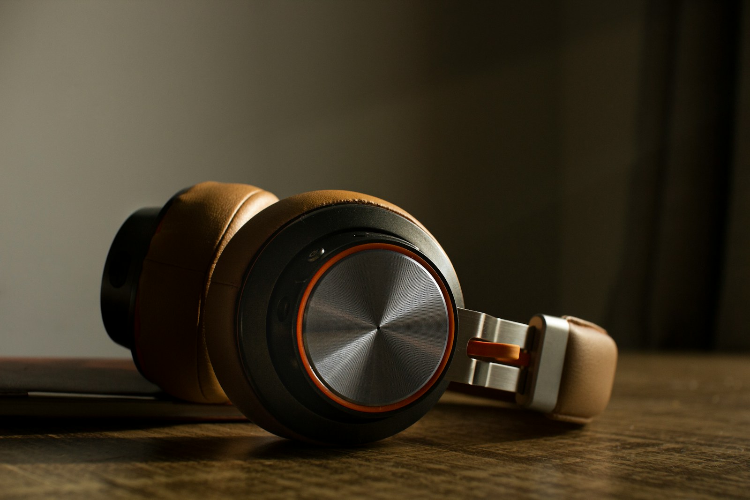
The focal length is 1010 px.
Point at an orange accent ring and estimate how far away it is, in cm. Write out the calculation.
Position in the image: (302, 321)
Opposite edges: (371, 412), (377, 243)
Size in pixels = sqrt((377 - 371)^2 + (412 - 243)^2) = 169 px
True size ≈ 5.5 cm
Distance from the camera = focal length * true size / size in pixels = 1010 * 5.5 / 169 = 32.9 cm
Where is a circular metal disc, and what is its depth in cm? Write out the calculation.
Position in the image: (377, 327)
Opposite edges: (364, 405), (387, 250)
Size in pixels = sqrt((387 - 364)^2 + (405 - 250)^2) = 157 px
True size ≈ 5.1 cm
Distance from the camera = focal length * true size / size in pixels = 1010 * 5.1 / 157 = 32.8 cm
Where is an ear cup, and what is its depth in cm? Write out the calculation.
Position in the image: (232, 296)
Opposite edges: (227, 395), (319, 192)
Size in pixels = sqrt((319 - 227)^2 + (395 - 192)^2) = 223 px
True size ≈ 7.3 cm
Distance from the camera = focal length * true size / size in pixels = 1010 * 7.3 / 223 = 33.1 cm
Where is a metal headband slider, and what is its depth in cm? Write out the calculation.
Position in the image: (544, 363)
Opposite edges: (536, 410), (553, 316)
Size in pixels = sqrt((553 - 536)^2 + (410 - 316)^2) = 96 px
True size ≈ 3.6 cm
Distance from the camera = focal length * true size / size in pixels = 1010 * 3.6 / 96 = 37.9 cm
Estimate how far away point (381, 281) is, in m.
0.33
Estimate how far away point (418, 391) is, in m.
0.34
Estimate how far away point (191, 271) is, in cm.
36.8
